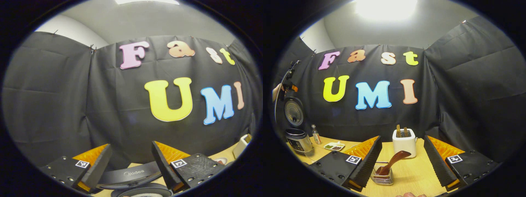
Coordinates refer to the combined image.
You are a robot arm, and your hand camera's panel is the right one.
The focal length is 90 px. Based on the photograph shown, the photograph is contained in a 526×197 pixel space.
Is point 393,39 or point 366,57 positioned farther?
point 393,39

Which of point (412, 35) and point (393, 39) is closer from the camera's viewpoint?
point (412, 35)

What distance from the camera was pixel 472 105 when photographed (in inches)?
19.00

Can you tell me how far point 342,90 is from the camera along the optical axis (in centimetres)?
79.7

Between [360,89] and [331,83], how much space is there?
0.373 meters

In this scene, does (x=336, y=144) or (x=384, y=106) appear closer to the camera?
(x=336, y=144)

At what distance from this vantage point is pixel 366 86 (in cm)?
86.2

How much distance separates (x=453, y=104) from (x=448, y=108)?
0.333ft

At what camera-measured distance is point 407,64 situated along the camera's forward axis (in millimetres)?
1039

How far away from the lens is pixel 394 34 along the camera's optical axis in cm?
116.2

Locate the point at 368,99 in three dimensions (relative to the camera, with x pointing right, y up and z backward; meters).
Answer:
(-0.257, -0.004, -0.834)

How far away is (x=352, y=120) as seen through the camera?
763 mm

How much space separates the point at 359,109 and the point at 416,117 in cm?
60.4

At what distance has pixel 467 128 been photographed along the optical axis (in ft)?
1.648

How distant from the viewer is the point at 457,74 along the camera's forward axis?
0.619 metres

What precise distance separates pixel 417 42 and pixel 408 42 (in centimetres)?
16.4

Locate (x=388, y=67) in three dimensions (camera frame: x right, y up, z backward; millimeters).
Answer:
(-76, 423, -976)
